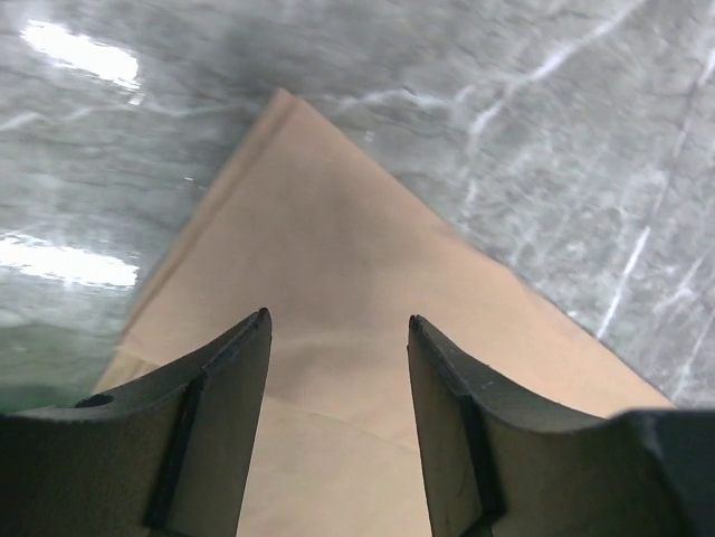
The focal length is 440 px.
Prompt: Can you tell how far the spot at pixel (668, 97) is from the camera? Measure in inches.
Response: 9 inches.

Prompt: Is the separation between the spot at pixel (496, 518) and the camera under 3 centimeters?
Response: No.

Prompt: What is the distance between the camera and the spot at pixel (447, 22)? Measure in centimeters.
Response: 18 centimeters.

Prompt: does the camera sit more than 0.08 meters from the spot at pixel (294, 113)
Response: Yes.

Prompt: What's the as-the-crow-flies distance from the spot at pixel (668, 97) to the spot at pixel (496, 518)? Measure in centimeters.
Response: 25 centimeters.

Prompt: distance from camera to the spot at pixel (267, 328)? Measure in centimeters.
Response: 15 centimeters.

